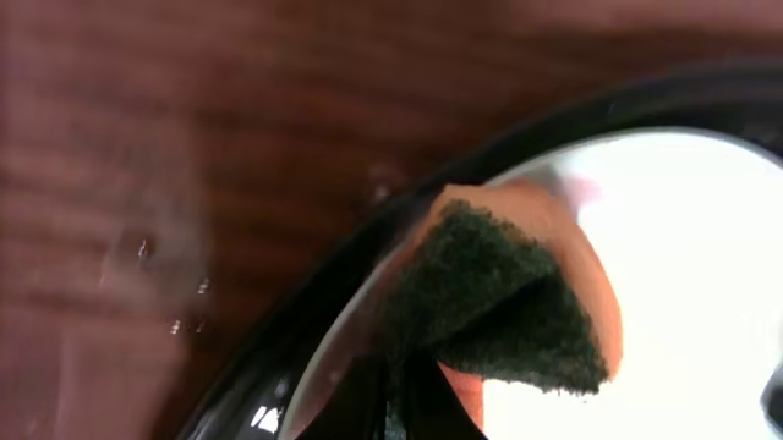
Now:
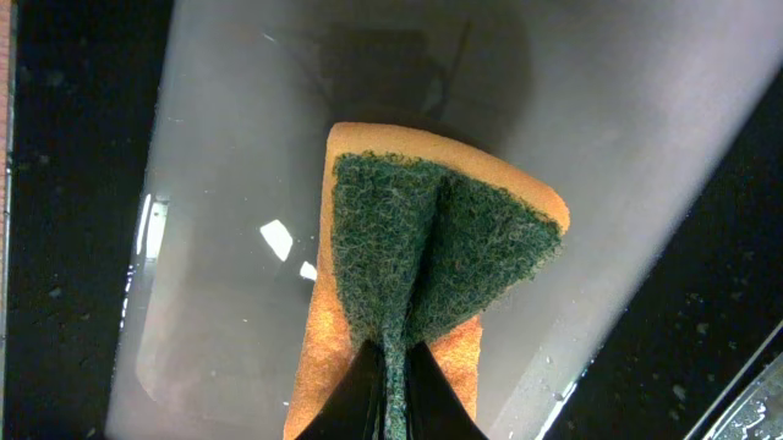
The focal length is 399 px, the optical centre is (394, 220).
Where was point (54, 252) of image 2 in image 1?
out of view
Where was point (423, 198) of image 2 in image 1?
moved
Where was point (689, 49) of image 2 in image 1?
out of view
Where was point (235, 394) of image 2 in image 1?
out of view
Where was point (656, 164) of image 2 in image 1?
out of view
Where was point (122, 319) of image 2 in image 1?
out of view
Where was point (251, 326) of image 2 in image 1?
out of view
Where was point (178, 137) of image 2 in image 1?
out of view
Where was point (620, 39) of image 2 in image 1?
out of view
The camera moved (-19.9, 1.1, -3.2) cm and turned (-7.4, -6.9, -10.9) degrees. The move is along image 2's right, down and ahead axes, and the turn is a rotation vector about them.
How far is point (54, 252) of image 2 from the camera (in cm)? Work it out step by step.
Match in image 1: out of view, so can't triangulate
Estimated depth ≈ 10.2 cm
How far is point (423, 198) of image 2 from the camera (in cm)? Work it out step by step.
Match in image 1: it moved, so can't triangulate
Estimated depth ≈ 8.9 cm
